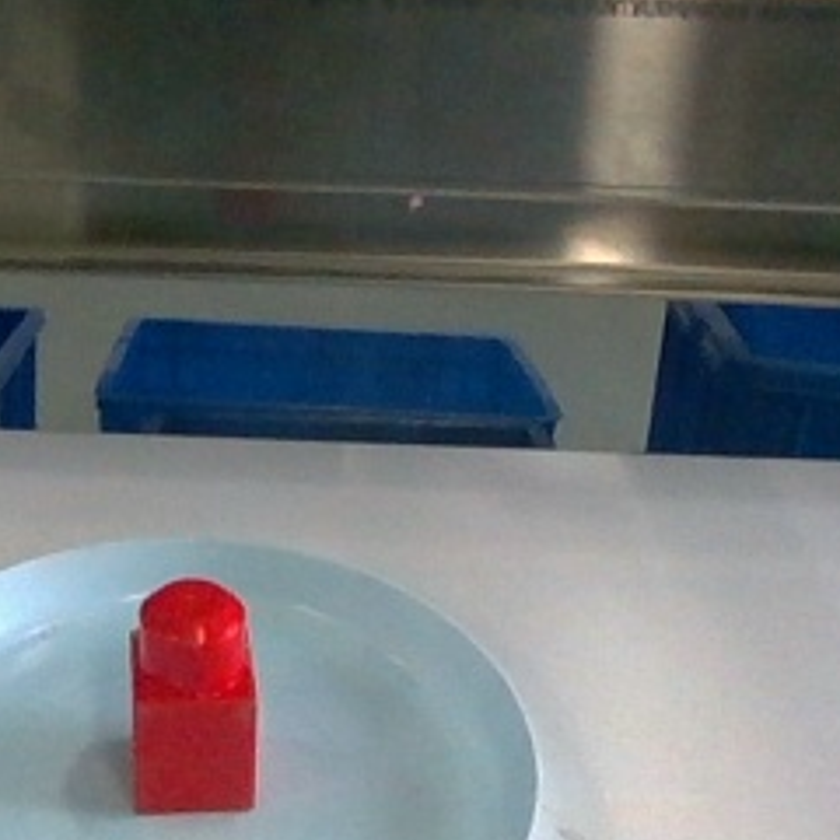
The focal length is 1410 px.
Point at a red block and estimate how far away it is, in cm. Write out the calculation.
Pixel: (194, 638)
Endpoints: (192, 579), (192, 810)
Span in pixels = 810 - 579 = 231 px
Actual span ≈ 6.1 cm
Depth = focal length · actual span / span in pixels = 1410 · 6.1 / 231 = 37.2 cm
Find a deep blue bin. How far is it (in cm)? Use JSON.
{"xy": [754, 376], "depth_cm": 77.8}
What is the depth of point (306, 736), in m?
0.391
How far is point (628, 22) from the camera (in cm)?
43.3
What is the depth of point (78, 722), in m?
0.393
